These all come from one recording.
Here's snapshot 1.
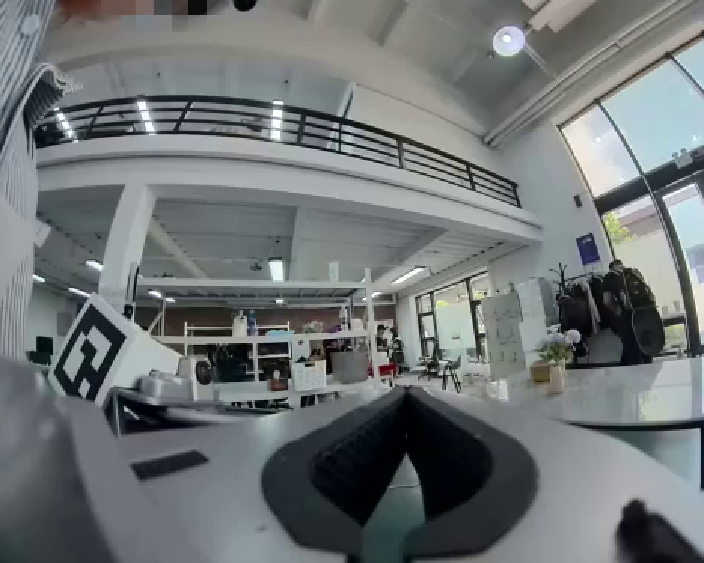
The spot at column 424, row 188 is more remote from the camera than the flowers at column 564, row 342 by 1.70 m.
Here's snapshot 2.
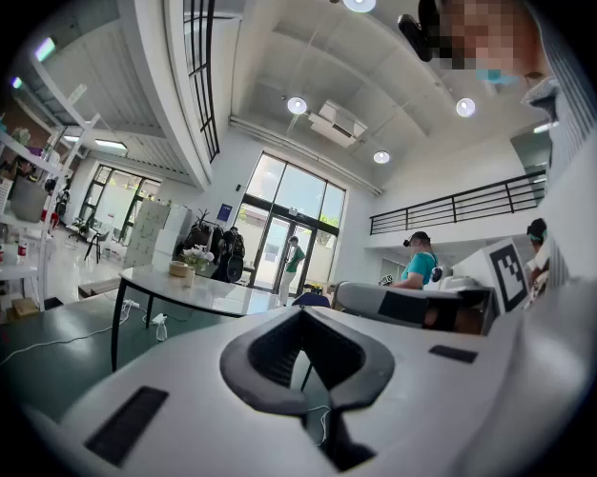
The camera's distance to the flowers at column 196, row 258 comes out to 0.88 m.
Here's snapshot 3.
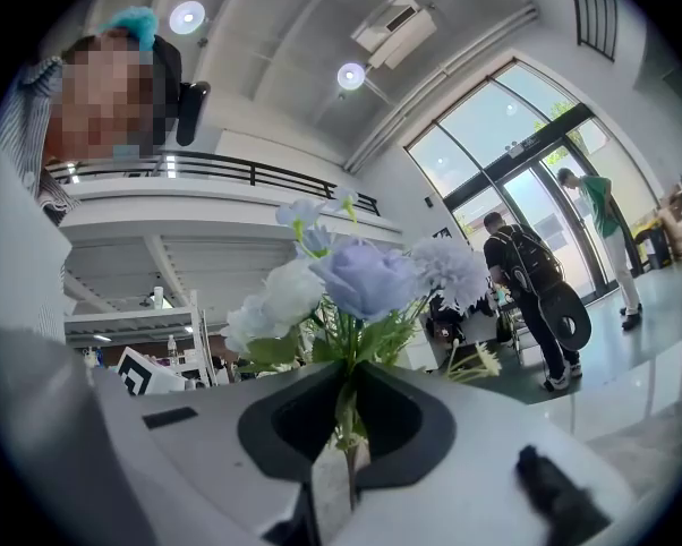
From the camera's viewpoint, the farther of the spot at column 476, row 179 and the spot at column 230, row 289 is the spot at column 230, row 289.
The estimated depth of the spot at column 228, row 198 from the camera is 1.58 m.
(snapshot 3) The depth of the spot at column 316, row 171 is 3.46 m.
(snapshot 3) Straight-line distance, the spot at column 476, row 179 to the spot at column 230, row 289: 5.41 m.
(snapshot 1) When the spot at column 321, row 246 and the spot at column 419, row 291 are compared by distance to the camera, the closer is the spot at column 321, row 246.
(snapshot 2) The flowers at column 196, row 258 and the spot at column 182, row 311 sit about 1.59 m from each other.
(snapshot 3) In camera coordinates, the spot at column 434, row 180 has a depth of 3.03 m.
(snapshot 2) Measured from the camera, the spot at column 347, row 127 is 3.22 m away.
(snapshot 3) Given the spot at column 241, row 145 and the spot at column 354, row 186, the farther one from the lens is the spot at column 354, row 186.
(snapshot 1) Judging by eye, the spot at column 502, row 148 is 3.86 m from the camera.
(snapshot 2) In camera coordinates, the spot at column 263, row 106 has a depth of 3.85 m.
